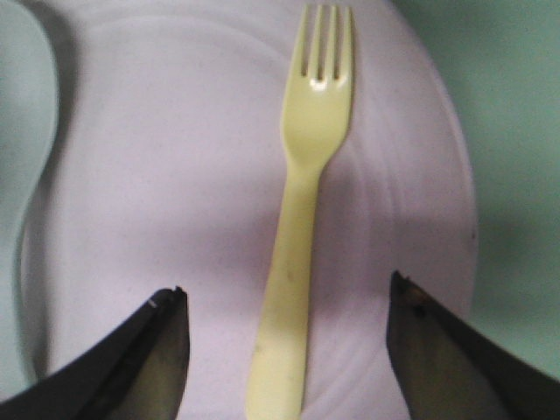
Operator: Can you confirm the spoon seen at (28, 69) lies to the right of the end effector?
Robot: no
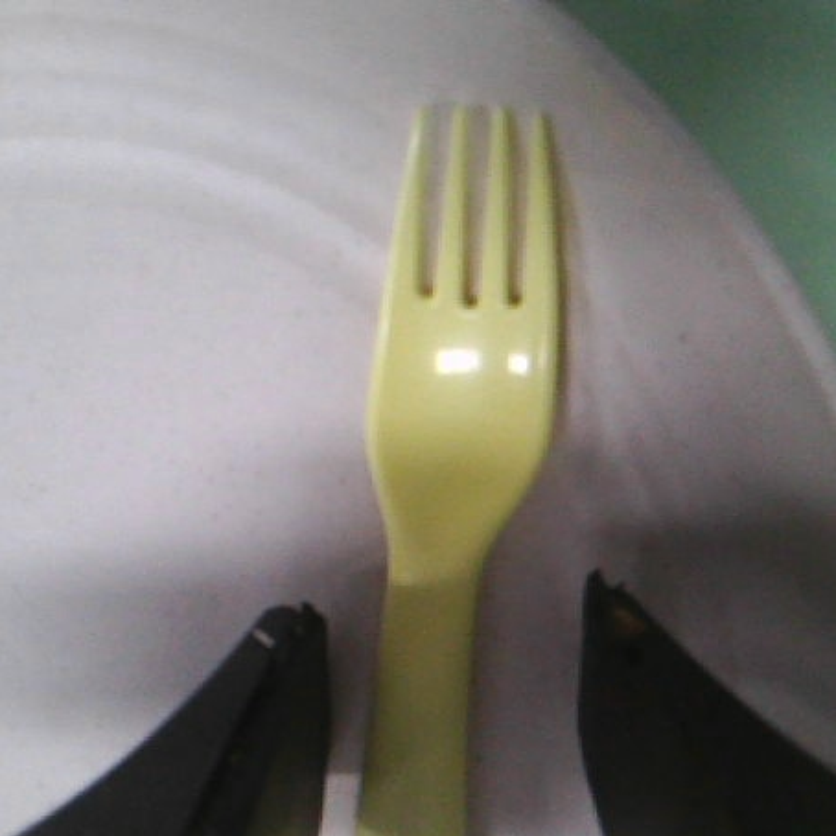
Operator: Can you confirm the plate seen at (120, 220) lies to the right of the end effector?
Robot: no
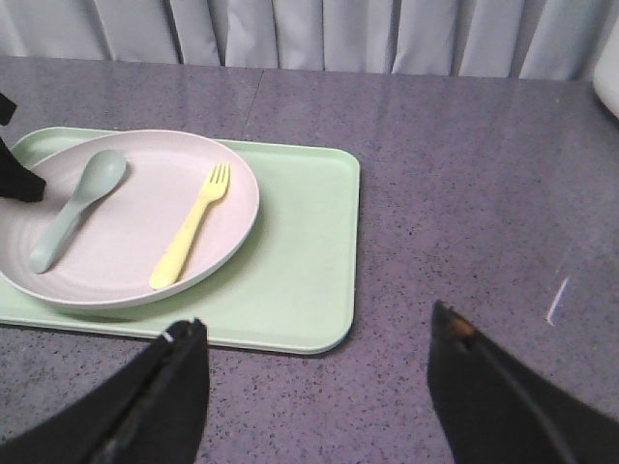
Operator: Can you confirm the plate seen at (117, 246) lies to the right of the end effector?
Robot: no
